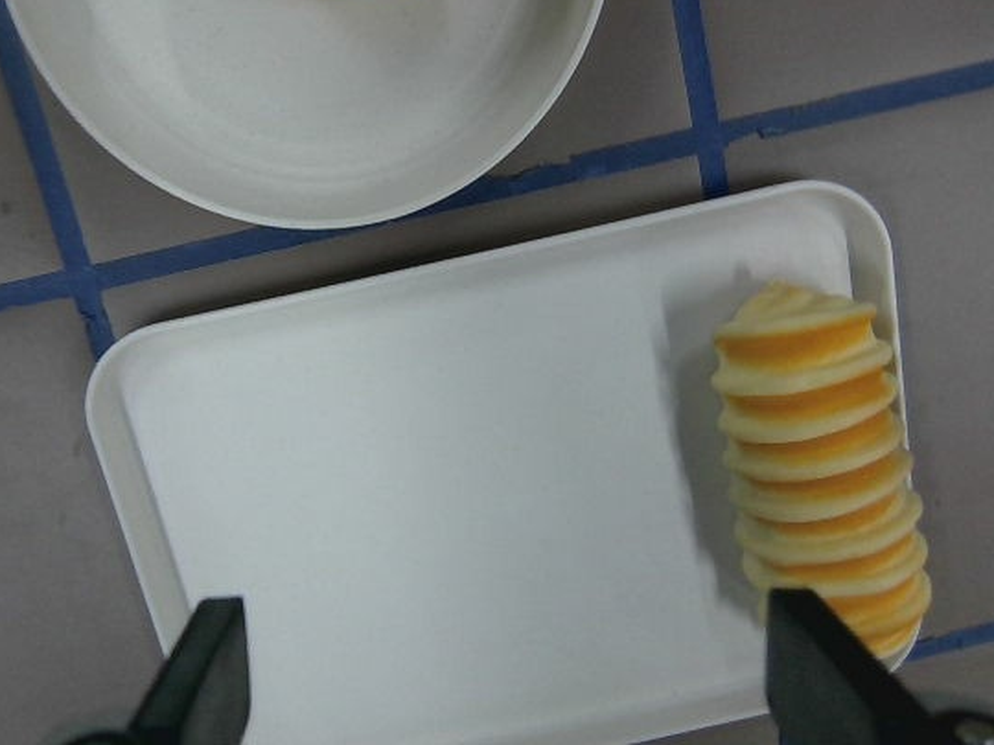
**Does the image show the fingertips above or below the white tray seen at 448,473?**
The fingertips appear below the white tray seen at 448,473 in the image.

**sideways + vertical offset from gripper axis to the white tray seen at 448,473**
Move 0.3 inches to the left and 1.2 inches down.

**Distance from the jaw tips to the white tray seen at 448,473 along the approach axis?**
7.2 inches ahead.

